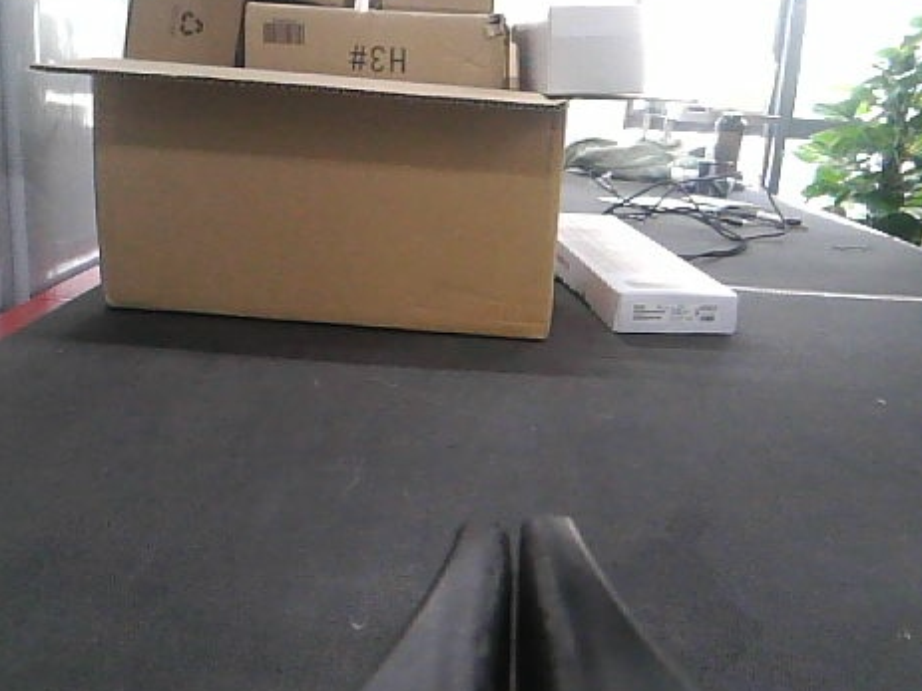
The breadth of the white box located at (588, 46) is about 73 millimetres.
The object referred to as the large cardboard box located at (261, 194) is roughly 440 millimetres long.
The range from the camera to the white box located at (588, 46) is 859 millimetres.
